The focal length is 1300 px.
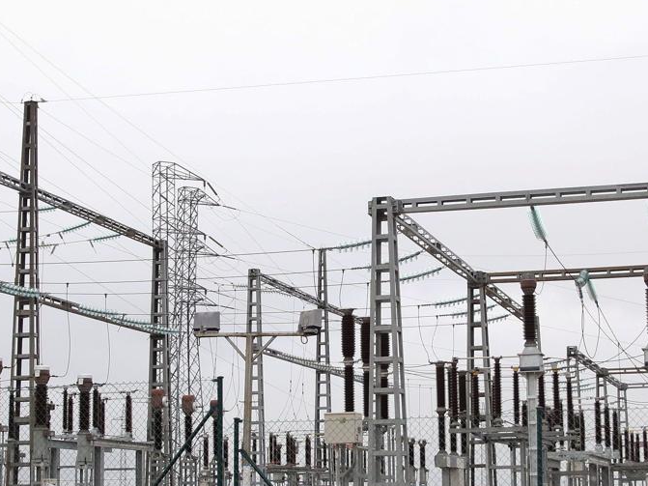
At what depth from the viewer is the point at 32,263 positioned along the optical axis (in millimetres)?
27485

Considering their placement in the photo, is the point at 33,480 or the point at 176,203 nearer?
the point at 33,480

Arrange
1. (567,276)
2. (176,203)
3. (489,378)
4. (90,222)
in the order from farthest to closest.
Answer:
(176,203) → (90,222) → (489,378) → (567,276)

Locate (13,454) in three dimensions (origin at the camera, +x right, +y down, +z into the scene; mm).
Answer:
(-6572, 4474, 27658)

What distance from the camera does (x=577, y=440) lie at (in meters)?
31.0

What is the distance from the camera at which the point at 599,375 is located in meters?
38.0

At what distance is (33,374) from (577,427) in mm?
15687

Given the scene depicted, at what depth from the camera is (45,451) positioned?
27109 millimetres

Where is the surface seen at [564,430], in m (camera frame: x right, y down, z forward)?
(5.32, 4.15, 28.67)

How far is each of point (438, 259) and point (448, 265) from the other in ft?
2.39

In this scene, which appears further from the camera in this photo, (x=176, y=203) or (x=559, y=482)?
(x=176, y=203)

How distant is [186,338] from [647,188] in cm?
2458

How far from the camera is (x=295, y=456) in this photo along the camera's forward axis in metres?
48.8

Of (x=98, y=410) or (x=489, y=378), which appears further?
(x=98, y=410)

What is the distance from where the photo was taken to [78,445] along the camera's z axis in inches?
1141

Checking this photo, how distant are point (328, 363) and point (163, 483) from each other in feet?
41.2

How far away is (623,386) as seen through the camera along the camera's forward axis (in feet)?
139

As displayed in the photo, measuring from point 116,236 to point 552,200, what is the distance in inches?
750

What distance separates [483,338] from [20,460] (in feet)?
33.3

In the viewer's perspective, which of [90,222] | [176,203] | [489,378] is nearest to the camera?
[489,378]

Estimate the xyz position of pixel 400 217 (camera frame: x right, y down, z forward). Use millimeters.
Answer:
(1191, -391, 20315)

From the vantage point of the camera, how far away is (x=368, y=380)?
23.3 m

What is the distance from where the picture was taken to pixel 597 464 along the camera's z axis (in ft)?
94.7
